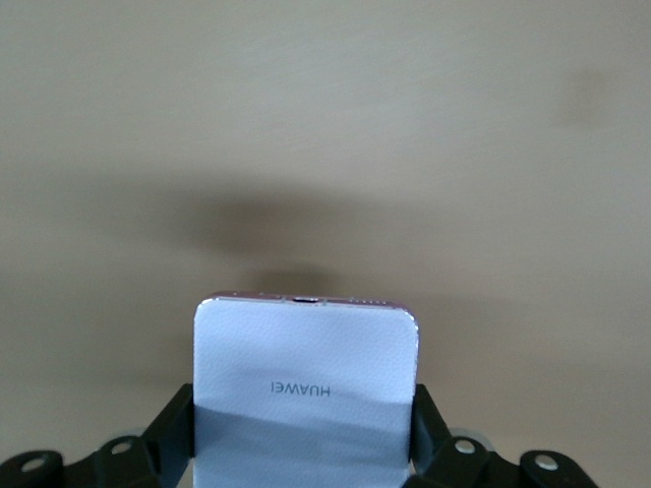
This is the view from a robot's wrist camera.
Q1. Order the spot at (357,119) and the pale lavender phone seen at (305,386) by distance to the camera: which is closest?
A1. the pale lavender phone seen at (305,386)

Q2. What depth does the camera see the spot at (25,216) at?
A2. 20.0 cm

Q3. i need the depth for the spot at (451,380)
A3. 23.8 cm

Q4. At what distance from the camera does the spot at (71,44) appear?
A4. 18.2 cm

Q5. Please tell me whether the spot at (252,31) or the spot at (175,319) is farther from the camera.
A5. the spot at (175,319)

Q6. what's the real distance the pale lavender phone seen at (305,386) to the spot at (252,31)
A6. 16.1 cm

